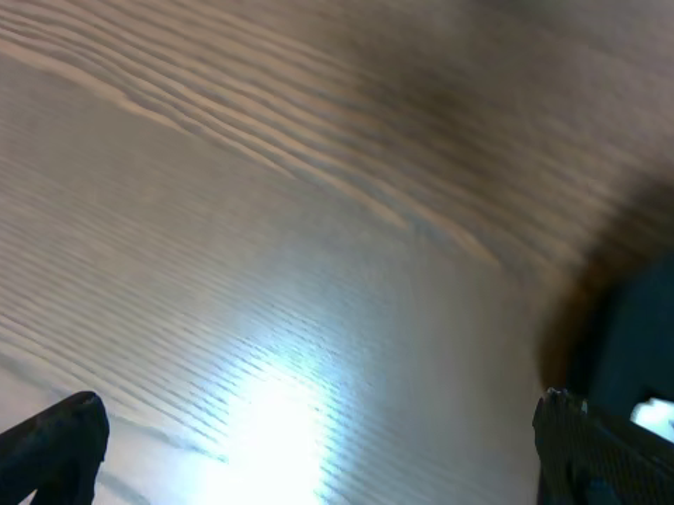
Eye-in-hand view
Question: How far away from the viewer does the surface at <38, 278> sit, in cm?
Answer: 29.8 centimeters

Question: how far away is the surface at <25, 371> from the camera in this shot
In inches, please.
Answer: 11.8 inches

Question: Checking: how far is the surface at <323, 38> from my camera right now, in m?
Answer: 0.284 meters

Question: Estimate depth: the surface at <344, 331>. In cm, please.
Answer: 28.8 centimeters

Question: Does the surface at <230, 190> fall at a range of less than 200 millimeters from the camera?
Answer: Nope

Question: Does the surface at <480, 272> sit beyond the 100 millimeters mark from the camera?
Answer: Yep

